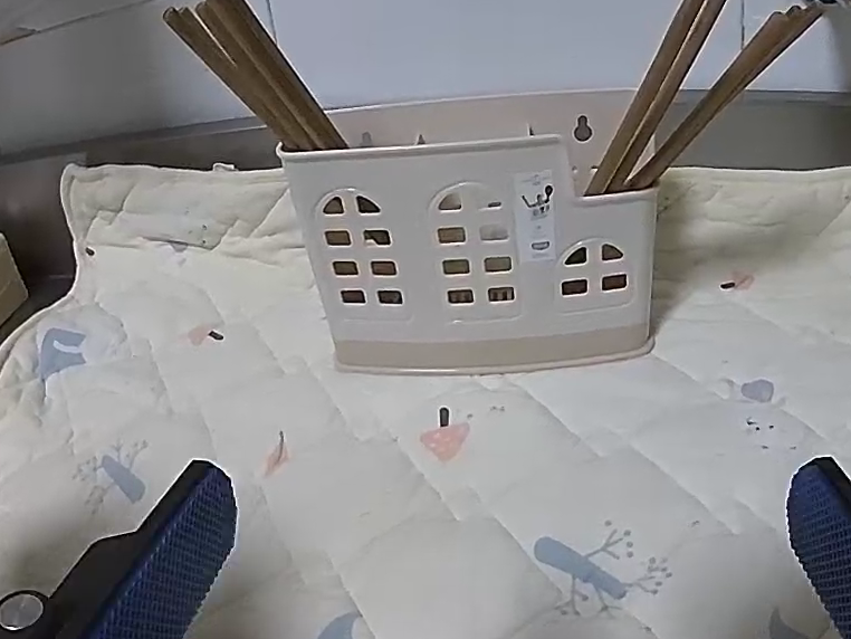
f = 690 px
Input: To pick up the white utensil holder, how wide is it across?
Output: roughly 18.7 cm
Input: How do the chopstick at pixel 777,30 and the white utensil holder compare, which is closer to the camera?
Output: the chopstick
